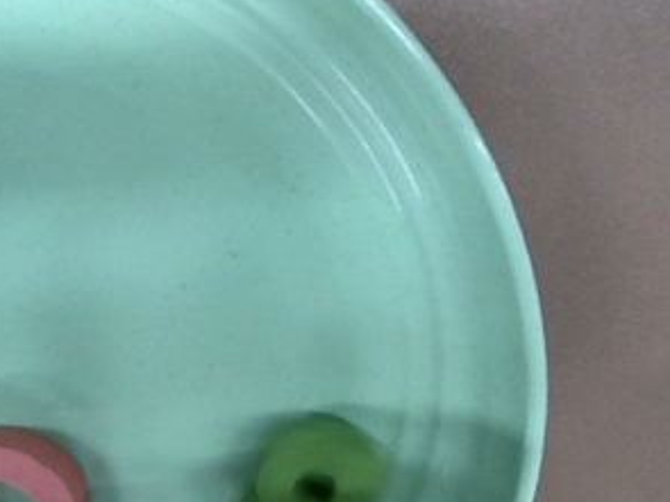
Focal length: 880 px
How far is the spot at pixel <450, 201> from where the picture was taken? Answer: approximately 14.5 centimetres
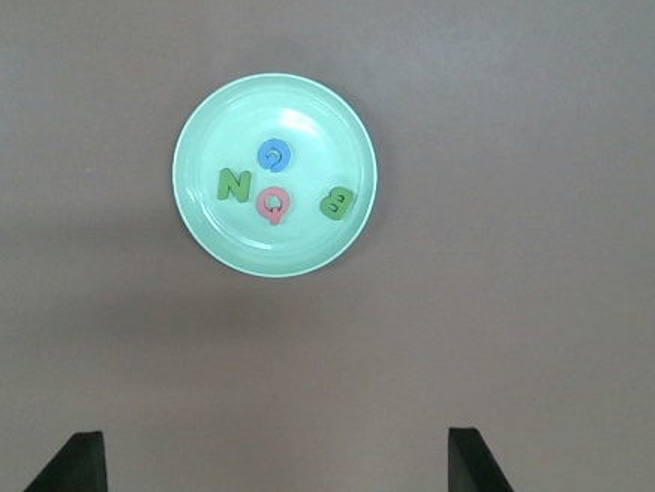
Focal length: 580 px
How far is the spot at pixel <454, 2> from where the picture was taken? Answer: approximately 55.4 centimetres
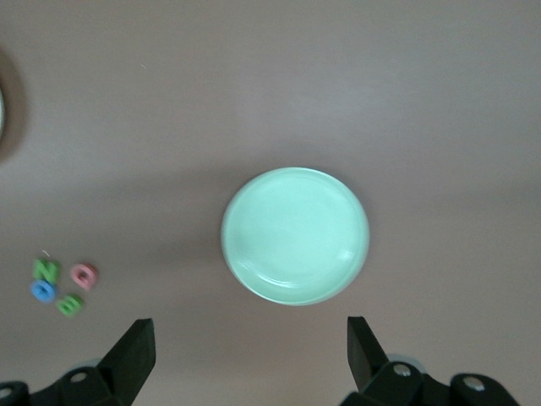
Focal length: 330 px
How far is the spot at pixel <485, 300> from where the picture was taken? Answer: approximately 49.6 centimetres
